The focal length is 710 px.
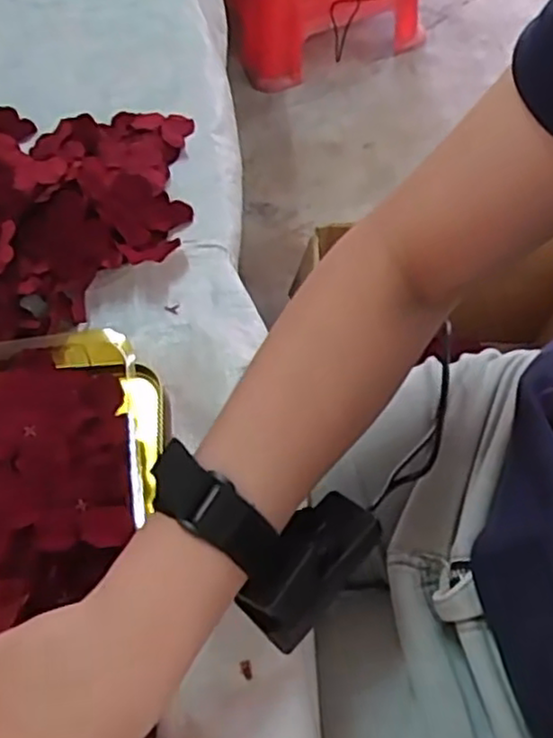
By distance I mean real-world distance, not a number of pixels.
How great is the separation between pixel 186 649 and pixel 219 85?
0.460 m

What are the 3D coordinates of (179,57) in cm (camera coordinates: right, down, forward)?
(-8.3, -26.6, 58.7)

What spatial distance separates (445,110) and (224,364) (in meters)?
1.189

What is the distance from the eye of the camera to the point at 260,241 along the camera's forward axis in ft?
4.165

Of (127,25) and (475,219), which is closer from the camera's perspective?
(475,219)

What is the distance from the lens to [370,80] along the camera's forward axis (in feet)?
4.891

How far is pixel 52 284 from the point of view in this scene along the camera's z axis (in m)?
0.457

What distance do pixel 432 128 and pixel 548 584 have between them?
1.226 m

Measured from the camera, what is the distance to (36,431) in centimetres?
37.4

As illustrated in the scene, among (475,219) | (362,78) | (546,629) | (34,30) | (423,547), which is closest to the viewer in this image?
(475,219)

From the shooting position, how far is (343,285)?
31.7 cm

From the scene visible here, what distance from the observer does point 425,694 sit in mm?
377

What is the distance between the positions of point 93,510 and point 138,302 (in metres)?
0.163

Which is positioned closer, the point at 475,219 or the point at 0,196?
the point at 475,219

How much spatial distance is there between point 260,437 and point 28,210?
0.837 feet

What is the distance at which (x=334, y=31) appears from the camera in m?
1.378

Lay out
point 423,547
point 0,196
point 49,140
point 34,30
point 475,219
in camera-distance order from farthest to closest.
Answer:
point 34,30 → point 49,140 → point 0,196 → point 423,547 → point 475,219

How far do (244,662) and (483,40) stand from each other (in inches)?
59.87

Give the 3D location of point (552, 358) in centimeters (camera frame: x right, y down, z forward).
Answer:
(15.5, -0.7, 41.0)

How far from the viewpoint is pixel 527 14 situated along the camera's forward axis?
5.018ft

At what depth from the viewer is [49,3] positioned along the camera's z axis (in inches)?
24.16

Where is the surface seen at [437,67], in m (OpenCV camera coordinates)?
(0.345, -0.648, 1.504)

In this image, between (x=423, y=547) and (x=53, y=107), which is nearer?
(x=423, y=547)
